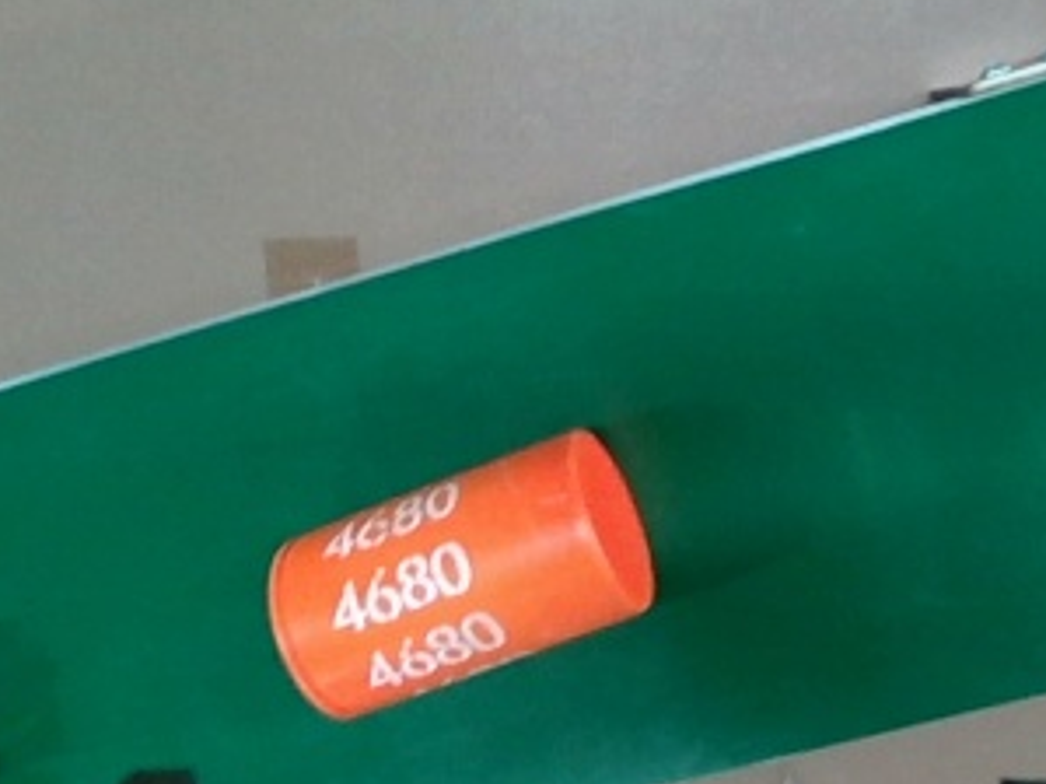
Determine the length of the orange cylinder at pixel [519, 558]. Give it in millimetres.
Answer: 87 millimetres
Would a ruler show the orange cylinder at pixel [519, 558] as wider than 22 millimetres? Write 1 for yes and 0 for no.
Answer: 1
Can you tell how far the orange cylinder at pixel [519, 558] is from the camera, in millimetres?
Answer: 292 millimetres
